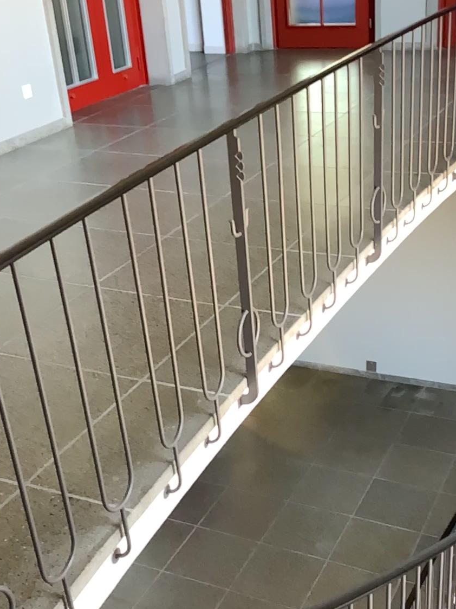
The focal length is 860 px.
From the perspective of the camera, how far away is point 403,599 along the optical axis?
2.99m

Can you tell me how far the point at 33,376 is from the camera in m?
1.89

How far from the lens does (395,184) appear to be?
450cm

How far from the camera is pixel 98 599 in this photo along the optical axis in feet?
7.75

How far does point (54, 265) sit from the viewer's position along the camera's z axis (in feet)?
7.11

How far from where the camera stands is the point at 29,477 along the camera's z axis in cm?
246
